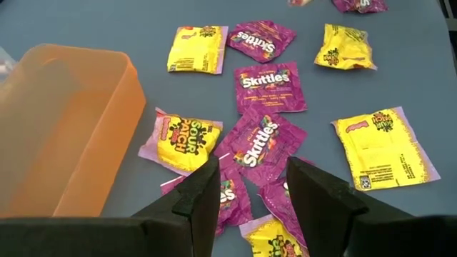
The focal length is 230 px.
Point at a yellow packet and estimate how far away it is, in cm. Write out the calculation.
Pixel: (388, 158)
Edges: (373, 113), (398, 185)
Size in the image = √((398 - 373)² + (185 - 113)²) = 76 px
Real size ≈ 7.8 cm
Depth = focal length · real size / size in the image = 230 · 7.8 / 76 = 23.6 cm
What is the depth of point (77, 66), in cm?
27.2
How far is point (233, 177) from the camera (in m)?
0.238
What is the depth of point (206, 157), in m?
0.240
